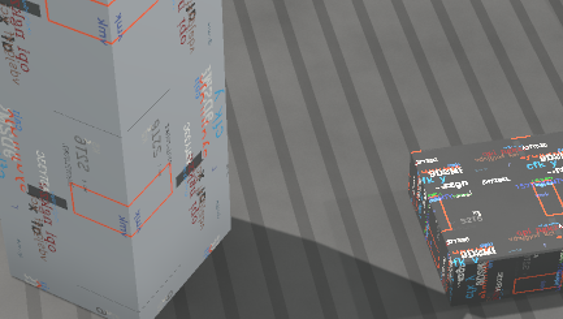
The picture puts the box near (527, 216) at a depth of 0.680m.
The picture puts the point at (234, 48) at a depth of 0.812m.
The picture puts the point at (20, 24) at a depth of 0.583m.
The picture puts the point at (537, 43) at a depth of 0.814m.
